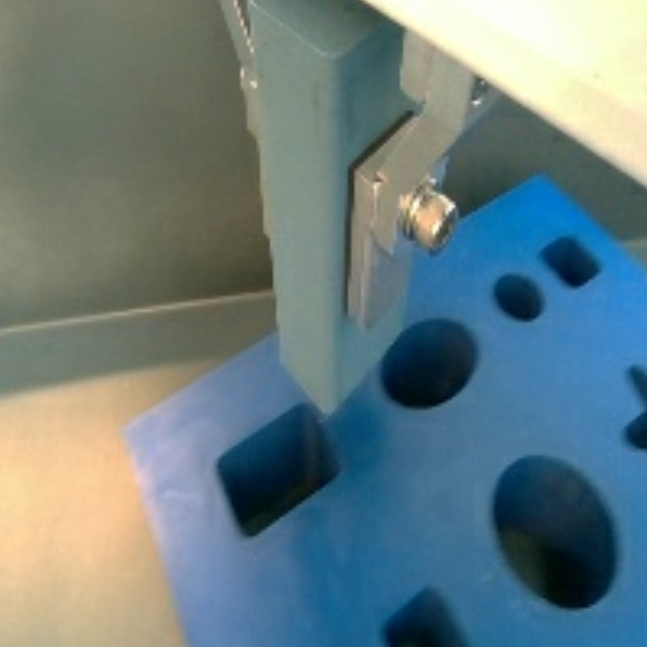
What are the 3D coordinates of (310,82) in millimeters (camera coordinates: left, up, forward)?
(3, 36, 103)

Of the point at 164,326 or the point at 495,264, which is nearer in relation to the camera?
the point at 495,264

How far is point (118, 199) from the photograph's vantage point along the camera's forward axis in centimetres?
27.0

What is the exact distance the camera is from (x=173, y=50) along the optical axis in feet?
0.80

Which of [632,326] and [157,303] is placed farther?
[157,303]

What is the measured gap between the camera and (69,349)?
0.927 feet

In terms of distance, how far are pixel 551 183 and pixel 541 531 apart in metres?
0.14

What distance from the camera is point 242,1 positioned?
0.12m

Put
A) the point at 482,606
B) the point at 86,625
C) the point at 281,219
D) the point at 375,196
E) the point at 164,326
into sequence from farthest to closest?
the point at 164,326 → the point at 86,625 → the point at 482,606 → the point at 281,219 → the point at 375,196

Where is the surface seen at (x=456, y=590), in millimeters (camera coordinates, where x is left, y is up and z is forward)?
(-44, -67, 167)

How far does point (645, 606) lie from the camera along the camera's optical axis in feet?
0.54

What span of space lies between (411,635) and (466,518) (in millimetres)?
38

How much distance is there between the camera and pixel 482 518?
179 mm

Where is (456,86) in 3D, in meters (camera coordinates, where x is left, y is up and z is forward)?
(-0.024, 0.032, 0.093)

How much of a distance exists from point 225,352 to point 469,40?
0.737 feet

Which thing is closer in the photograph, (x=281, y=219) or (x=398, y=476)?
(x=281, y=219)

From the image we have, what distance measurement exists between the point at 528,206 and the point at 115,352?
22.9 centimetres

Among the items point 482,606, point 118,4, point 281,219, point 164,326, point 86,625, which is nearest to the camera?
point 281,219

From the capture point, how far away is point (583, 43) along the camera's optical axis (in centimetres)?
6.5

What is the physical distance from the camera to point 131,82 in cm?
24.8

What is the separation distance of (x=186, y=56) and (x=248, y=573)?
0.18 meters

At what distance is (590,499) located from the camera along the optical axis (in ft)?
0.62

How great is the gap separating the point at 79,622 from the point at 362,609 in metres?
0.13
